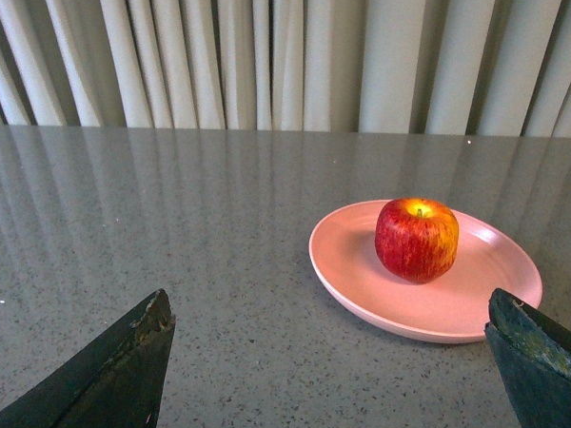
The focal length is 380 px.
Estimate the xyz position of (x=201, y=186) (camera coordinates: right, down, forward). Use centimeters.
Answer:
(-11.4, -3.7, 51.8)

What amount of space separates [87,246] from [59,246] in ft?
0.09

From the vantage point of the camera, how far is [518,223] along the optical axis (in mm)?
444

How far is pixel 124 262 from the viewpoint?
36.5cm

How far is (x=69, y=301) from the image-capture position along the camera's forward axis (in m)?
0.32

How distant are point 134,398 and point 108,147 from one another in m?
0.65

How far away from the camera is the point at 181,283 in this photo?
0.34 metres

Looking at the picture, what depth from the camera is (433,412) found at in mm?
233

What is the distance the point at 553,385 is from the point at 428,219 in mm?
243

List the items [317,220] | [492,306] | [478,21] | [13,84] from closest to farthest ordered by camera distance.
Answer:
[492,306] < [317,220] < [478,21] < [13,84]

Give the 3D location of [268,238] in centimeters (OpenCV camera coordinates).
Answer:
(-1.8, 2.6, 40.6)

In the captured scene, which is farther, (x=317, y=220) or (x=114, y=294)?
(x=317, y=220)

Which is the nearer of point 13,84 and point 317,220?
point 317,220

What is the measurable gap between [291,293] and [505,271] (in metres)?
0.19

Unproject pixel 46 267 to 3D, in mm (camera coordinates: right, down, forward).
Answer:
(-226, 51, 358)

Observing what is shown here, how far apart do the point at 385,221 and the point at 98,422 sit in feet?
0.93

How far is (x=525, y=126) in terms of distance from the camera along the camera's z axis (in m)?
0.72

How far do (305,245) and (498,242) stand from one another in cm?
18.7

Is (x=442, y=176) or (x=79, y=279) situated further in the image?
(x=442, y=176)

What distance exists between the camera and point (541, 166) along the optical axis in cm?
60.2

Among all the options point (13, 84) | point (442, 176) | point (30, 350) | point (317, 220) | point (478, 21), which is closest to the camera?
point (30, 350)

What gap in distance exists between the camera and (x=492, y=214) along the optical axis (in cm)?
46.1

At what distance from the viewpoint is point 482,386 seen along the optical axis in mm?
249
